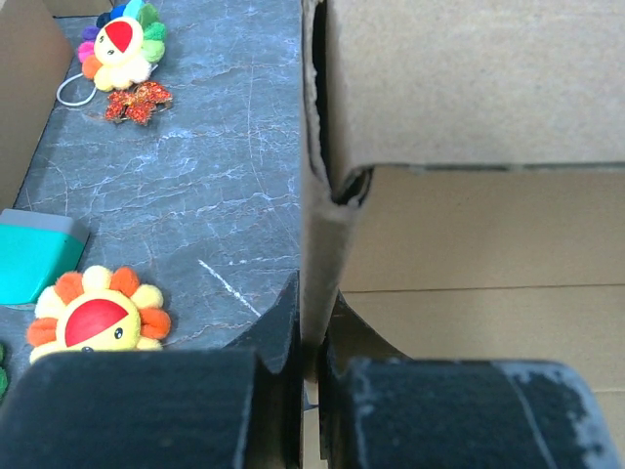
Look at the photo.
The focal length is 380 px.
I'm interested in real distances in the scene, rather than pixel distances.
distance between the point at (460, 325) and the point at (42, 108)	302 mm
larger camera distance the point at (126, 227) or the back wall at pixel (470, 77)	the point at (126, 227)
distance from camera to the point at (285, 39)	302 mm
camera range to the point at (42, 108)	257 mm
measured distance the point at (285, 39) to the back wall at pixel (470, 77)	290 mm
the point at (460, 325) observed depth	210 mm
